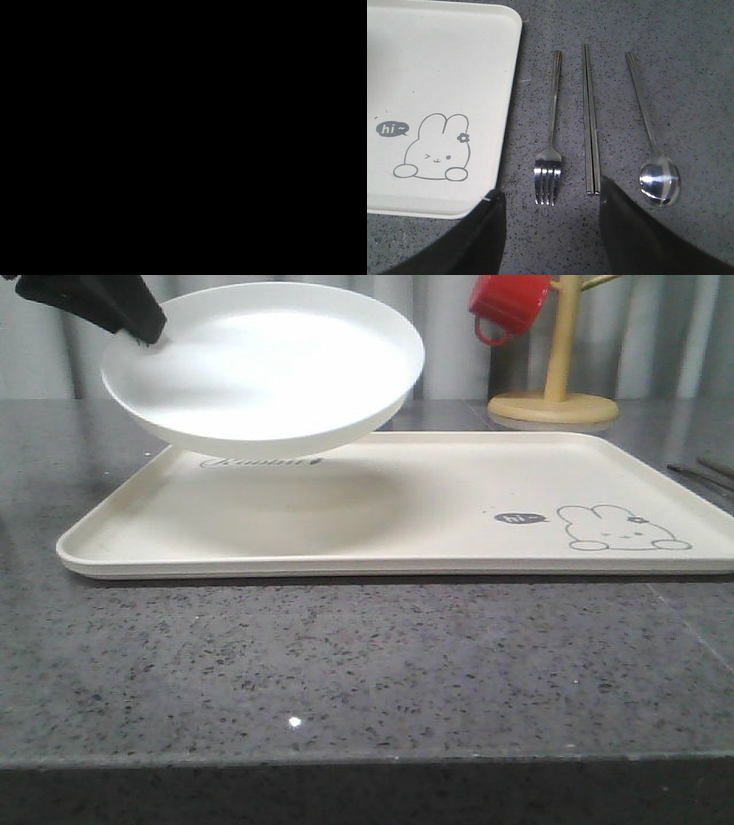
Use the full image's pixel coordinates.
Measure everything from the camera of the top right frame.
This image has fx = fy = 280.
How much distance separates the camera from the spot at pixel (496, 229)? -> 9.6 cm.
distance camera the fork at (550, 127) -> 28.6 cm.
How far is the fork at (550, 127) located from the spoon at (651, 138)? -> 10.0 cm.
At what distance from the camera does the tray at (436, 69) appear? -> 31.9 cm.
